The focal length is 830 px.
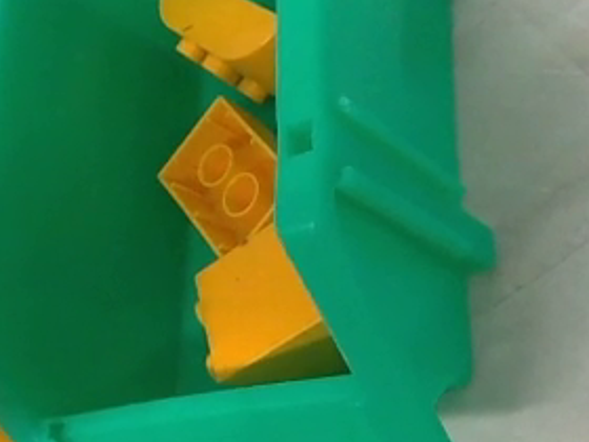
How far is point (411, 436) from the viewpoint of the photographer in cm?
16.3

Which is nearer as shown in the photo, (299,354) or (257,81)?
(299,354)

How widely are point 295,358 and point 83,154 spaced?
0.303 feet

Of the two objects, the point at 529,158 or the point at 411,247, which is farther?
the point at 529,158

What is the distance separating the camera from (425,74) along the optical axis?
20.9 cm

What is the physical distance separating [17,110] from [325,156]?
0.120m

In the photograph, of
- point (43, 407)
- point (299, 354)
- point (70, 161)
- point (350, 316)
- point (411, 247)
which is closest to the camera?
point (350, 316)

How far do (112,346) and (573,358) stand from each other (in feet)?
0.422

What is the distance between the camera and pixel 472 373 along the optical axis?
19.8 centimetres

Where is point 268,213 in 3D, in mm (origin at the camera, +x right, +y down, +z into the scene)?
(-7, -2, 229)

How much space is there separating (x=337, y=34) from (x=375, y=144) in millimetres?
24

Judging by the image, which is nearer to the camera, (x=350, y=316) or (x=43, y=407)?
(x=350, y=316)

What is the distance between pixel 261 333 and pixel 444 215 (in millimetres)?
54

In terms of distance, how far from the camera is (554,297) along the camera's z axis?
0.627ft

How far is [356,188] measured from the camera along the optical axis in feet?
0.490

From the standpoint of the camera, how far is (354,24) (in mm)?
175

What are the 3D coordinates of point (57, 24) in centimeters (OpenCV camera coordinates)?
(-6.8, -5.7, 25.0)

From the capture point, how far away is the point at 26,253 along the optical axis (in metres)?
0.227

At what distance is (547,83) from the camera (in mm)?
211

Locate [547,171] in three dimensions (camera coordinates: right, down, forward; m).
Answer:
(0.064, -0.012, 0.203)

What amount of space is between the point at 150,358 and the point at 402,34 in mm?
121

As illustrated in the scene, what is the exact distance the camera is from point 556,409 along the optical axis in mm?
183

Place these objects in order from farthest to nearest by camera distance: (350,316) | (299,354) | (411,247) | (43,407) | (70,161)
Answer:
1. (70,161)
2. (43,407)
3. (299,354)
4. (411,247)
5. (350,316)
